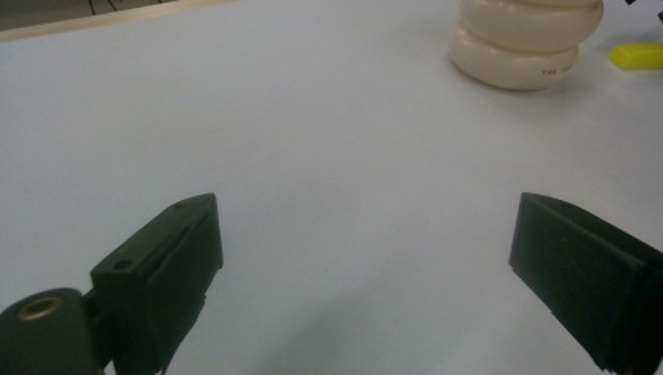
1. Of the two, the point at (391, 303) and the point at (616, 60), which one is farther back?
point at (616, 60)
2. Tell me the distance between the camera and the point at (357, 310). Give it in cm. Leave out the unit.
14.7
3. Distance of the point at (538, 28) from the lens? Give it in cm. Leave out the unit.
23.3
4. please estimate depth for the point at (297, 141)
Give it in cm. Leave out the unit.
22.2
